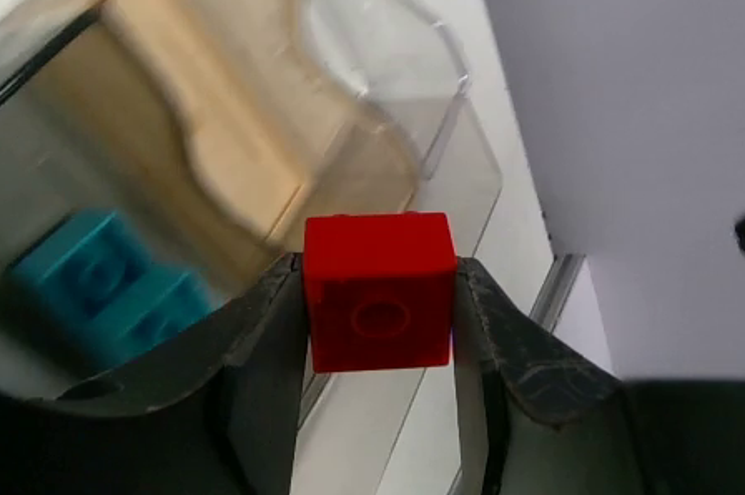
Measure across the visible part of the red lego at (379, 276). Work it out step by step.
Actual size ~ 3.3 cm
Edge pixels: (377, 216), (384, 367)
Size in the image = sqrt((384 - 377)**2 + (367 - 216)**2) = 151 px
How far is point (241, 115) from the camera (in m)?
0.307
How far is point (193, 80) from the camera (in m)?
0.283
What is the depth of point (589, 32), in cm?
55.0
